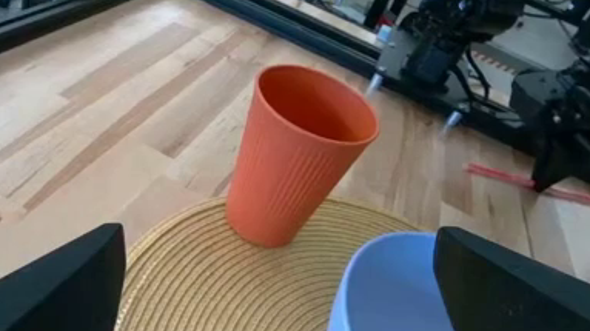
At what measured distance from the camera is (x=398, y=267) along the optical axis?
30.9 cm

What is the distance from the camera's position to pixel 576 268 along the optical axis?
504 millimetres

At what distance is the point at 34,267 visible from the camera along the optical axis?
0.078 meters

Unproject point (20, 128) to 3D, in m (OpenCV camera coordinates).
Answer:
(-0.212, -0.029, 0.364)

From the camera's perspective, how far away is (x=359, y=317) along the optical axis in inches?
11.51

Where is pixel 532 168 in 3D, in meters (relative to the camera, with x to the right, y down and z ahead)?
(0.291, 0.004, 0.648)

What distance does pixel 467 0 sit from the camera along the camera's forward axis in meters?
0.598

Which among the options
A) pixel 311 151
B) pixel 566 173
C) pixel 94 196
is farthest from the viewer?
pixel 566 173

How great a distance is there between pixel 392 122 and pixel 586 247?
238 millimetres

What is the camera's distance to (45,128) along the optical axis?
0.375m

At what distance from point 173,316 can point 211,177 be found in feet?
0.461

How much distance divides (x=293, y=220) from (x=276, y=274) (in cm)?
3.9

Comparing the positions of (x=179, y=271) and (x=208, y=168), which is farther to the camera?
(x=208, y=168)

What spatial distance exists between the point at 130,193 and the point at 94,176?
0.096 ft

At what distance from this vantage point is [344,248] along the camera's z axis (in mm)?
396

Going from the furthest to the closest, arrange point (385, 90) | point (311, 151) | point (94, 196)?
point (385, 90) > point (94, 196) > point (311, 151)

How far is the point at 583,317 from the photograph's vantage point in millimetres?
72

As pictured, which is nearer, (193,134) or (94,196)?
(94,196)

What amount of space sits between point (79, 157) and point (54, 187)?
0.038 metres

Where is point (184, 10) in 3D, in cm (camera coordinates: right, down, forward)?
(-14.9, -20.8, 65.3)

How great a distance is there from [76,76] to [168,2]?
10.12 inches

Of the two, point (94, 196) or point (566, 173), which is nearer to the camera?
point (94, 196)

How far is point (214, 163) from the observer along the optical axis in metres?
0.421
